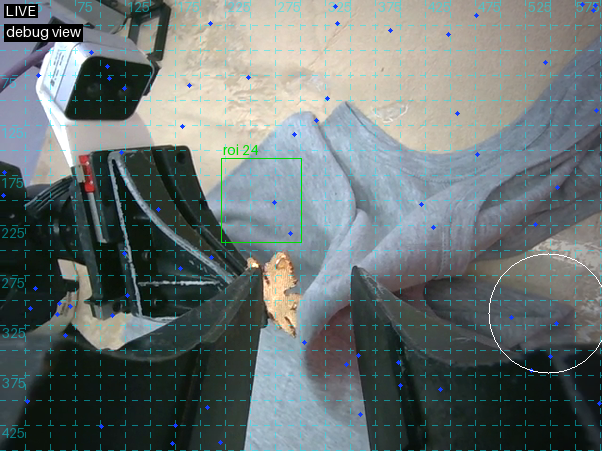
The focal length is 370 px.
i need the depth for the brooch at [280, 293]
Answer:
19.1 cm.
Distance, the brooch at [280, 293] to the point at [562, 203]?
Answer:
16.8 cm.
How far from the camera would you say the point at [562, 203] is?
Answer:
21.0 cm.
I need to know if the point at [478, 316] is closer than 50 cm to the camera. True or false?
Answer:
True.
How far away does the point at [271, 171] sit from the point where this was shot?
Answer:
31.3 cm.
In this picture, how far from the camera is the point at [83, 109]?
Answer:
19.6 cm.
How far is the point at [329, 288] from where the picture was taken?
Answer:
16.5 cm.
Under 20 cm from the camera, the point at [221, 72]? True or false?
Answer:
False.
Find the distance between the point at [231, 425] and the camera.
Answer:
9.0 cm.
